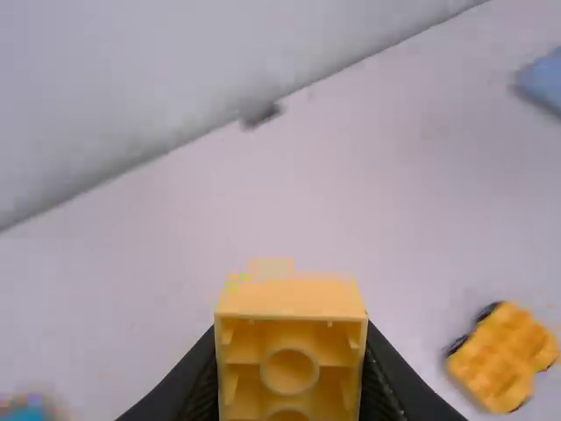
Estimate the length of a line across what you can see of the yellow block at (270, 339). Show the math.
Actual size ~ 3.4 cm
Opposite edges: (214, 339), (366, 339)
Apparent size = 366 - 214 = 152 px
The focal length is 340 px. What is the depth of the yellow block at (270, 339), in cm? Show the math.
Depth = focal length * actual size / apparent size = 340 * 3.4 / 152 = 7.6 cm
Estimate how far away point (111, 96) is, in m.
0.389
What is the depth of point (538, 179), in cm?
40.9
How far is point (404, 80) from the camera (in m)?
0.504
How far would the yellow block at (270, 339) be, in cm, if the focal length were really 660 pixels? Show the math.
Depth = focal length * actual size / apparent size = 660 * 3.4 / 152 = 14.8 cm
